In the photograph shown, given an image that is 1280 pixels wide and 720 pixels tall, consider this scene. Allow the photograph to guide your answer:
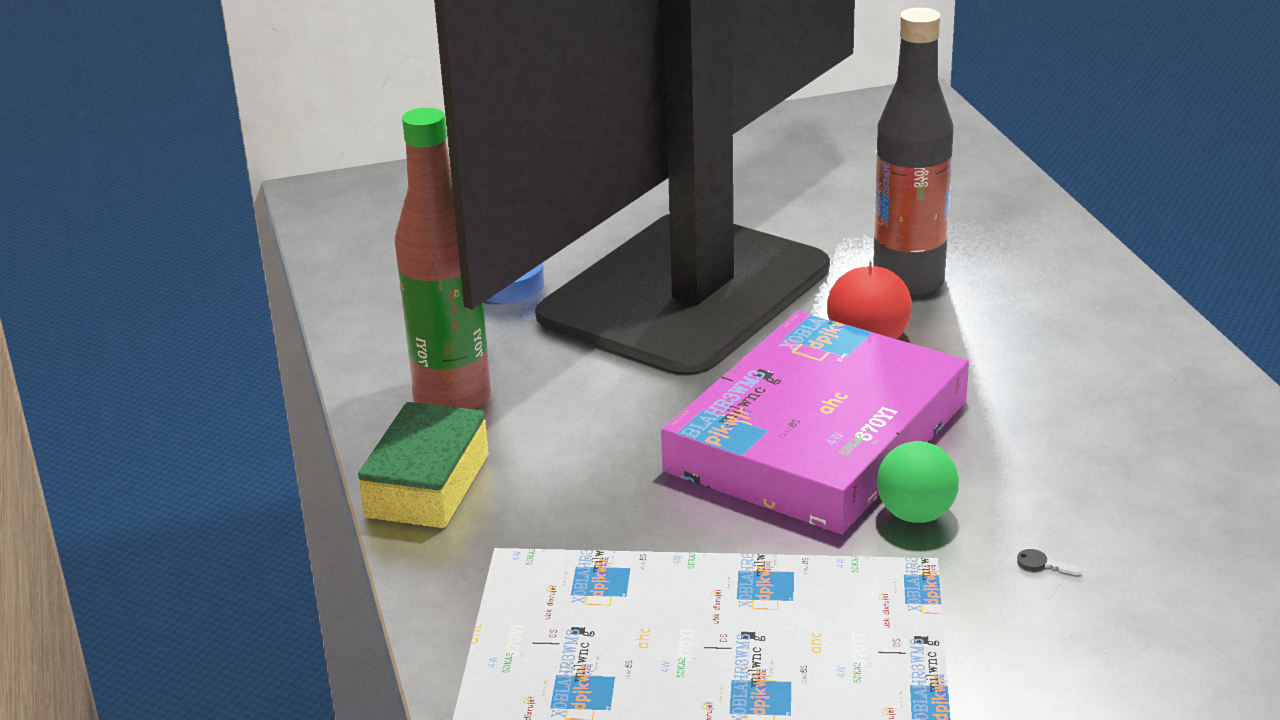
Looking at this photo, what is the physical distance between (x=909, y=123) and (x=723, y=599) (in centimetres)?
45.2

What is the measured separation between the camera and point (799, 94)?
189.5 centimetres

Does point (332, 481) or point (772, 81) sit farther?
point (332, 481)

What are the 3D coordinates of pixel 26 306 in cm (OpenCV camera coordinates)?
(-100.6, -8.8, 310.5)

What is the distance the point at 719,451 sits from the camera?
1309mm

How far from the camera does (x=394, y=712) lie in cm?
214.8

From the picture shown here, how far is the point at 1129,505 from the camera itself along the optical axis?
1298 mm

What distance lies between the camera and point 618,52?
1384 millimetres

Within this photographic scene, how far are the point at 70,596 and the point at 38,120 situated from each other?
5.180 ft

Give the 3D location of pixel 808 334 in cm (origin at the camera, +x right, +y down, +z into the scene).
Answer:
(12.8, -1.9, 143.4)

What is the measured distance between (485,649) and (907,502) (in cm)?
29.7

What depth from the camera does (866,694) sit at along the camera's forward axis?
1.144 m

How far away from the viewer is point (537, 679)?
3.827ft

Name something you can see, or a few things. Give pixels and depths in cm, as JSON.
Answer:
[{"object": "ball", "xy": [918, 482], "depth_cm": 125.6}, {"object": "bottle", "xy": [914, 162], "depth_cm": 149.2}]

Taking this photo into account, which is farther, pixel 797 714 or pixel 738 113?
pixel 738 113

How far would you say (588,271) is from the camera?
158.7 cm

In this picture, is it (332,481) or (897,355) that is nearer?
(897,355)

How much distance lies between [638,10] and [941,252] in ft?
1.106
